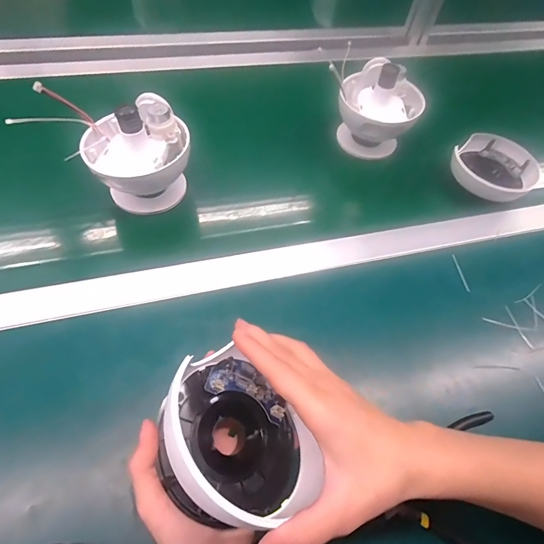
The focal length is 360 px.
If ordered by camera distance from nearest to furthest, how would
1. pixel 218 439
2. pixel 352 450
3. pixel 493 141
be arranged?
pixel 352 450 → pixel 218 439 → pixel 493 141

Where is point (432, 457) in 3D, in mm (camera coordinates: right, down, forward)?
(97, 112, 218)

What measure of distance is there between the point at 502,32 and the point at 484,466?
102.0 cm

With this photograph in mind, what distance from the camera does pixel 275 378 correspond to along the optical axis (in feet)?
0.723

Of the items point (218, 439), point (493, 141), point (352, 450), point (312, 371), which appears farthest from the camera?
point (493, 141)

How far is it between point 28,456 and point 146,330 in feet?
0.454

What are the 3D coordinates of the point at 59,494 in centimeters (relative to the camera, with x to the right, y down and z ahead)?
(-17.0, 17.7, 28.8)

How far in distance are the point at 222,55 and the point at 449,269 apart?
0.592 meters

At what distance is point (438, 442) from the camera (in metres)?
0.232

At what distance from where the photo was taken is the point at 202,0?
89.6cm

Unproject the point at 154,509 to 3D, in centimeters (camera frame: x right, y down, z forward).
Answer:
(-6.9, 13.9, 21.1)

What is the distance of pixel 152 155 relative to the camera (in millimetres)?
414

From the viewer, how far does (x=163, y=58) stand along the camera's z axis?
0.690 meters

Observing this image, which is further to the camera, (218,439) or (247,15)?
(247,15)

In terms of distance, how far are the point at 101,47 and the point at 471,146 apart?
676 millimetres

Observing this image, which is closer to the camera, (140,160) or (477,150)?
(140,160)

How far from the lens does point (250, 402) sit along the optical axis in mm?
272

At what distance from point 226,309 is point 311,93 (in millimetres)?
563

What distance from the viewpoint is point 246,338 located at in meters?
0.237

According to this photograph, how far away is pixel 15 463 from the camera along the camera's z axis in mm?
301

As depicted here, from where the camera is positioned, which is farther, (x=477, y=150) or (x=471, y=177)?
(x=477, y=150)

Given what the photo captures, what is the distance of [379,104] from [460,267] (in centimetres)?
26.4

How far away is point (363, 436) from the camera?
209 mm
